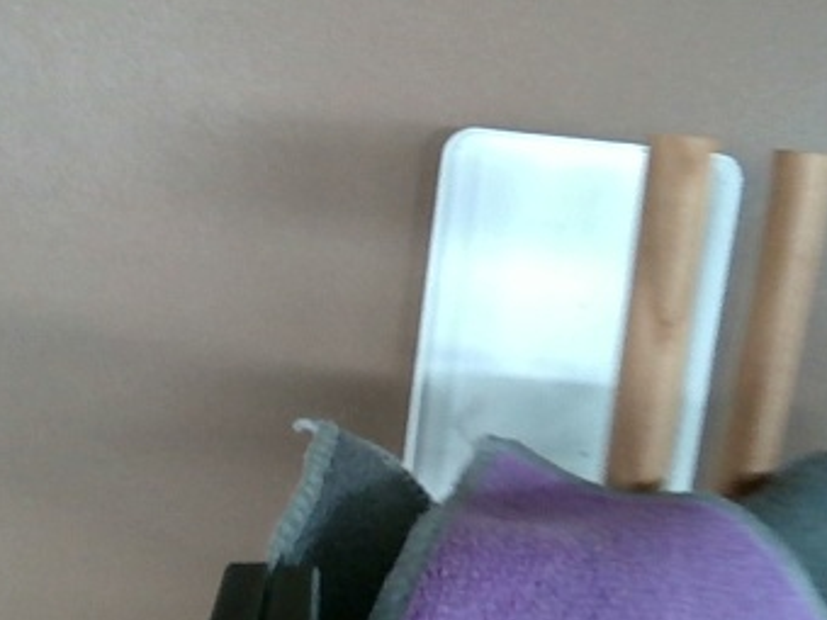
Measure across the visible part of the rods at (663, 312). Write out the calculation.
Actual size ≈ 1.9 cm
Edges: (629, 308), (692, 316)
Apparent size = √((692 - 629)² + (316 - 308)²) = 64 px
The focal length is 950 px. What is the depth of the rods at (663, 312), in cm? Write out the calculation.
Depth = focal length × actual size / apparent size = 950 × 1.9 / 64 = 28.2 cm
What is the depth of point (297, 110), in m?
0.328
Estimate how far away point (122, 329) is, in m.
0.339
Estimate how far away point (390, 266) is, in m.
0.337
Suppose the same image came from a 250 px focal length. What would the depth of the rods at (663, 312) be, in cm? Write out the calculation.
Depth = focal length × actual size / apparent size = 250 × 1.9 / 64 = 7.4 cm
